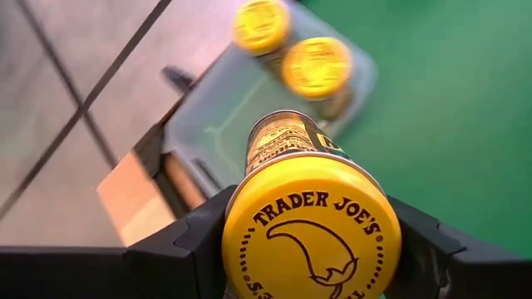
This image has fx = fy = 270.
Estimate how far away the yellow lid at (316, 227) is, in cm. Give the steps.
Physical span ~ 4.5 cm
Edges: (224, 227), (399, 227)
Span in the image = 399 - 224 = 175 px
Depth = focal length * physical span / span in the image = 270 * 4.5 / 175 = 6.9 cm
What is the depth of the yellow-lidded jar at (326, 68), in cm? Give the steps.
Physical span ~ 5.1 cm
Edges: (302, 96), (346, 47)
Span in the image = sqrt((346 - 302)**2 + (96 - 47)**2) = 66 px
Depth = focal length * physical span / span in the image = 270 * 5.1 / 66 = 20.9 cm
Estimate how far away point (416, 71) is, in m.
0.29
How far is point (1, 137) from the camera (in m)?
2.00
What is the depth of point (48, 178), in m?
1.78
